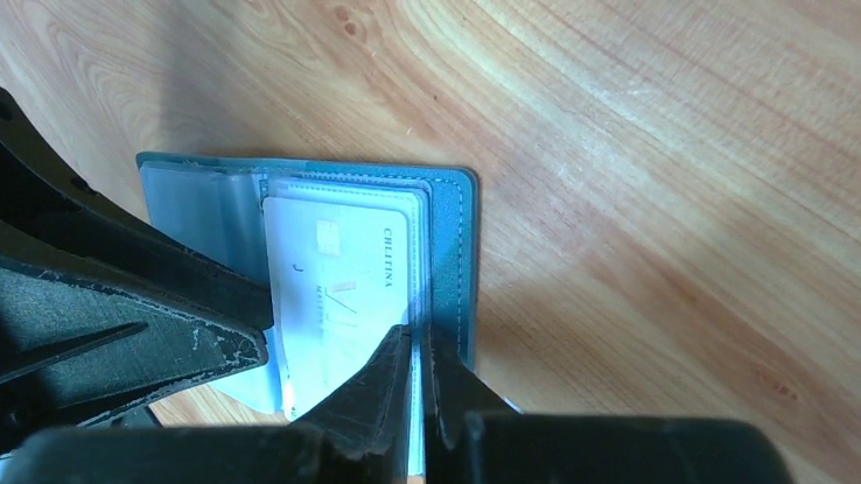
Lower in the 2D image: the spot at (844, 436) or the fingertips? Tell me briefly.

The spot at (844, 436) is lower in the 2D image.

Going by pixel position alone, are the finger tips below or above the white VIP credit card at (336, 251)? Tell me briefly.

In the picture, the finger tips are below the white VIP credit card at (336, 251).

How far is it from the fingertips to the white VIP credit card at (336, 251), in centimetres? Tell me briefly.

Around 3.3 cm, I'd say.

